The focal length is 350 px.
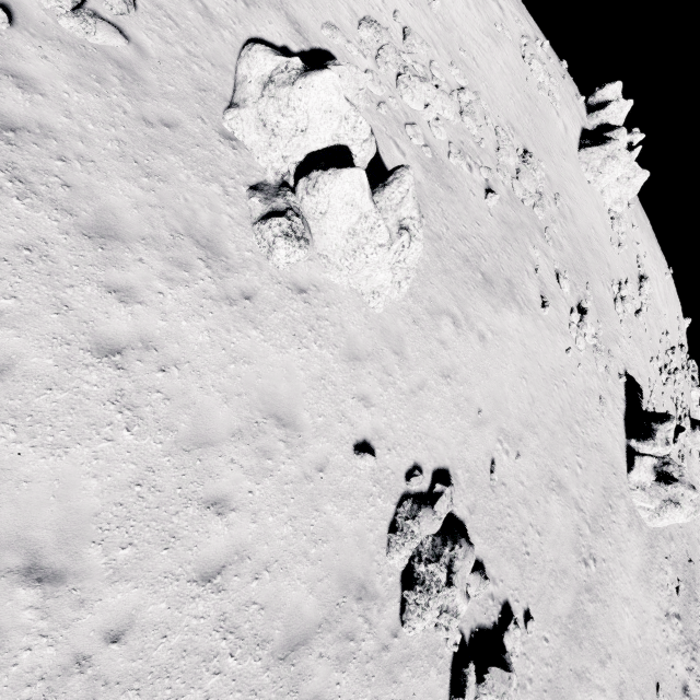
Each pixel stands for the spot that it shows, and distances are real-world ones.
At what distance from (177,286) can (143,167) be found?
102 inches

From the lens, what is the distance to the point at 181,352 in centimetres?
658

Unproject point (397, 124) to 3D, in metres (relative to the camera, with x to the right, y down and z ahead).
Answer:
(1.83, -8.69, 13.46)

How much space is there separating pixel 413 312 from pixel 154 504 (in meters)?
8.59

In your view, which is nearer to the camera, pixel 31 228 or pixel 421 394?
pixel 31 228

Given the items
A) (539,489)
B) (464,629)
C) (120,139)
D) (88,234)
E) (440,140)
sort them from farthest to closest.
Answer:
(440,140), (539,489), (464,629), (120,139), (88,234)

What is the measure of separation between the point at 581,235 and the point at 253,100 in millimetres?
22918

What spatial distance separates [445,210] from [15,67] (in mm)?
12571

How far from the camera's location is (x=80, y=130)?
259 inches

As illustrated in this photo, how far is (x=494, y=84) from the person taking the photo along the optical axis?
19719mm

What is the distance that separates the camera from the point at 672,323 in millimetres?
39562

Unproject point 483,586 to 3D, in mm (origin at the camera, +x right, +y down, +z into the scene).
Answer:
(3840, 6787, 10031)

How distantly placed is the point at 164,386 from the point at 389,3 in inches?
748

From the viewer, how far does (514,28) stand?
928 inches

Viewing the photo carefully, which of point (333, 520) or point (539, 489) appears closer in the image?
point (333, 520)

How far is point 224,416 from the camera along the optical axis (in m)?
6.82

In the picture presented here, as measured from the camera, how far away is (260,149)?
8.81 m

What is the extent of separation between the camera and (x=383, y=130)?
12.8 metres

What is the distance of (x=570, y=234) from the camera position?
71.9 ft

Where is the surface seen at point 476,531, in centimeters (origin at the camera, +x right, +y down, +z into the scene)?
(390, 559, 1080)

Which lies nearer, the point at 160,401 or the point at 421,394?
the point at 160,401

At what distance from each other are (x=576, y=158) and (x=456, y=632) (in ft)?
99.3

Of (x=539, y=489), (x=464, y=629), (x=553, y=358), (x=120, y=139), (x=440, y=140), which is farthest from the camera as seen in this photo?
(x=553, y=358)
